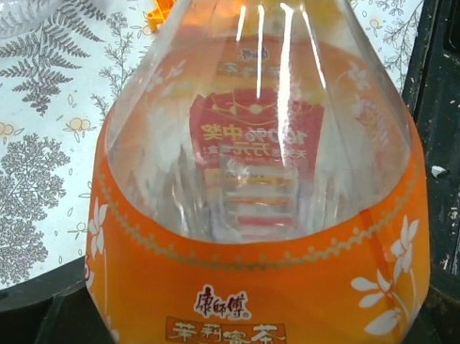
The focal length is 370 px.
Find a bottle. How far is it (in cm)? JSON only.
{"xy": [258, 267], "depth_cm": 6.0}
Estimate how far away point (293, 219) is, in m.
0.061
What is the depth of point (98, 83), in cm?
31.5
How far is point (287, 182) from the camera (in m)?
0.063
